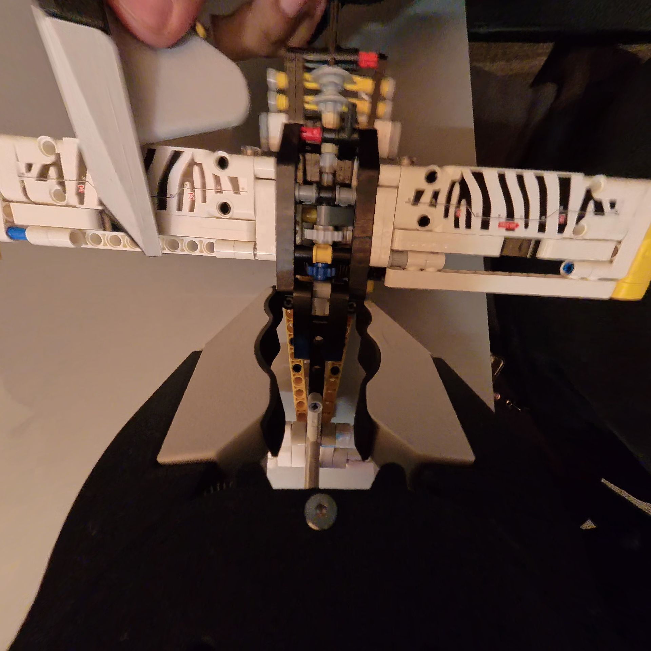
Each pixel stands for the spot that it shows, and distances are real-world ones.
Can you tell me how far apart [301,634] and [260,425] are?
0.127 feet

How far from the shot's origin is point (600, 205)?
111 mm

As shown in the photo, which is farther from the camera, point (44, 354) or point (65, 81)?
point (44, 354)

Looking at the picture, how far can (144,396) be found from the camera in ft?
0.684

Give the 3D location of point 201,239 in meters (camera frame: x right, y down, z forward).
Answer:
(-0.053, -0.037, 0.117)

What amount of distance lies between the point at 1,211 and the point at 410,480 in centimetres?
17.3

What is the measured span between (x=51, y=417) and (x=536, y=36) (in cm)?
53.6

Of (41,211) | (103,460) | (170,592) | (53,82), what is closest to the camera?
(170,592)

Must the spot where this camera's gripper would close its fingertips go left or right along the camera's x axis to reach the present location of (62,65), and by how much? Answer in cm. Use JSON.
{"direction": "left", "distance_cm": 7.3}

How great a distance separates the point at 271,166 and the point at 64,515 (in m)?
0.295

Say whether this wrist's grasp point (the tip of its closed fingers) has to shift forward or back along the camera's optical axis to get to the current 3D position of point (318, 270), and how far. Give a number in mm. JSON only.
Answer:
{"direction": "back", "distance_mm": 34}

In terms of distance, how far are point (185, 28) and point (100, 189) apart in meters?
0.060

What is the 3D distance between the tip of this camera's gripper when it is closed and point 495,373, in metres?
0.210

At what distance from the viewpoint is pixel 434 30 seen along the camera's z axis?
199 millimetres

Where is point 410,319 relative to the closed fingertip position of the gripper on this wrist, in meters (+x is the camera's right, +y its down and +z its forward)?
(0.064, 0.010, 0.053)

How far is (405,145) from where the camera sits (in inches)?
7.96

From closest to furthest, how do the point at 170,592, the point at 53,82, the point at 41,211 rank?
1. the point at 170,592
2. the point at 41,211
3. the point at 53,82

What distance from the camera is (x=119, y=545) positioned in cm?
4.9

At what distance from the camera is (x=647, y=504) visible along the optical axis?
25.0 centimetres

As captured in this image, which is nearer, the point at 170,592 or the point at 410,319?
the point at 170,592

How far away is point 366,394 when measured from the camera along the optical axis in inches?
3.11

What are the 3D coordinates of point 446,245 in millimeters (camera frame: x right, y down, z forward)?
(51, -34, 116)

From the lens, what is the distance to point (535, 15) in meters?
0.246

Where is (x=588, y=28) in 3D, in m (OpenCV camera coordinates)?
(0.240, -0.271, 0.250)

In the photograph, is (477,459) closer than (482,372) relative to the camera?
Yes

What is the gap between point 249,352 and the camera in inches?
3.70

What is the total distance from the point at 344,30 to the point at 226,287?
0.207m
